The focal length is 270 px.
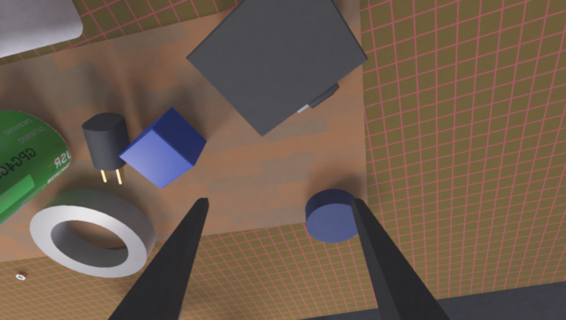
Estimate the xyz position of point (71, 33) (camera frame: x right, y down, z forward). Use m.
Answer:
(-0.140, -0.084, 0.176)

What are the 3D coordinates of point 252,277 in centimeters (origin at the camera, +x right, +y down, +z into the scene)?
(-3.9, 15.2, 34.5)

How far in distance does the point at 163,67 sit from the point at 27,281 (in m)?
0.38

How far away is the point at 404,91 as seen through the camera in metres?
0.21

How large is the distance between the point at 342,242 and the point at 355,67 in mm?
232

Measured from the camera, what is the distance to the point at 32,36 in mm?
148

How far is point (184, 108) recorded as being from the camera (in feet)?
0.71

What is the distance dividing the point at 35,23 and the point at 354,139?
225 millimetres

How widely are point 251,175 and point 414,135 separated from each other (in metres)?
0.15

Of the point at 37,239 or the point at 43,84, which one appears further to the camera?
the point at 37,239

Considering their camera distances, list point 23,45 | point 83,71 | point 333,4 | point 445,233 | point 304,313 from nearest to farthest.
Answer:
1. point 333,4
2. point 23,45
3. point 83,71
4. point 445,233
5. point 304,313

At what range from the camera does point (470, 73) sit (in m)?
0.20

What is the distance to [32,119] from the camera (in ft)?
0.70

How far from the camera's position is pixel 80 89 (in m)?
0.21

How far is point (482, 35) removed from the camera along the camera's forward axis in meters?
0.18

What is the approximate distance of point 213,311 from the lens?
0.40 m

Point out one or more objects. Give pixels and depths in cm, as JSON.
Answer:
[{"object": "box", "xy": [277, 57], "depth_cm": 11.9}, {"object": "cylinder", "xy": [330, 216], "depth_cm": 25.2}, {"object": "plug", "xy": [321, 97], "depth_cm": 19.8}, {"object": "nut", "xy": [21, 275], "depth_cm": 34.3}, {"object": "block", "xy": [165, 149], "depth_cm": 19.2}]

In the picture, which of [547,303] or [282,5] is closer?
[282,5]
